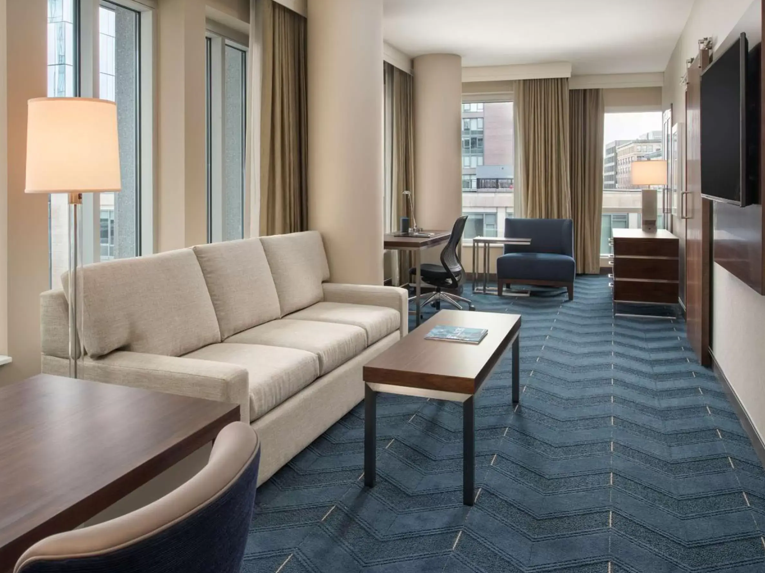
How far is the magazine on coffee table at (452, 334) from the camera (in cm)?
343.6
